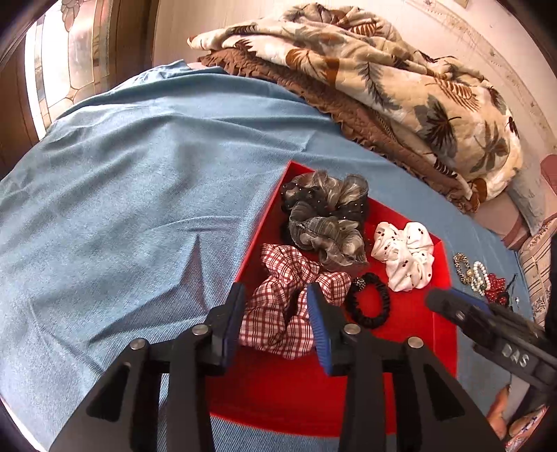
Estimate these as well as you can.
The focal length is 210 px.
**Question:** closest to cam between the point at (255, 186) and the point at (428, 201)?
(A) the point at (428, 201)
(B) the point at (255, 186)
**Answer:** B

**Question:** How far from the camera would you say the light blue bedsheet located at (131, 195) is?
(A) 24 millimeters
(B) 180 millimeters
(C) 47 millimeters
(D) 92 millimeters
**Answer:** B

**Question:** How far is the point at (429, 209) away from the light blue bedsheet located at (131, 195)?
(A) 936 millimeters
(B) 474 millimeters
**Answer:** B

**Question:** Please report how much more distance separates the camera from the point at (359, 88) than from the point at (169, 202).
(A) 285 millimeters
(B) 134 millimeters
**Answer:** B

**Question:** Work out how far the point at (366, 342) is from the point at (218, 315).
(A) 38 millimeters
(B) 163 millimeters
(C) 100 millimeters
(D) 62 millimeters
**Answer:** D

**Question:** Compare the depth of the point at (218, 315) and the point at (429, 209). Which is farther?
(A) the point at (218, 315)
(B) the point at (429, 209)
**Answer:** B

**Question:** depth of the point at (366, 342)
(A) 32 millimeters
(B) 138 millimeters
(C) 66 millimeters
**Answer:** C

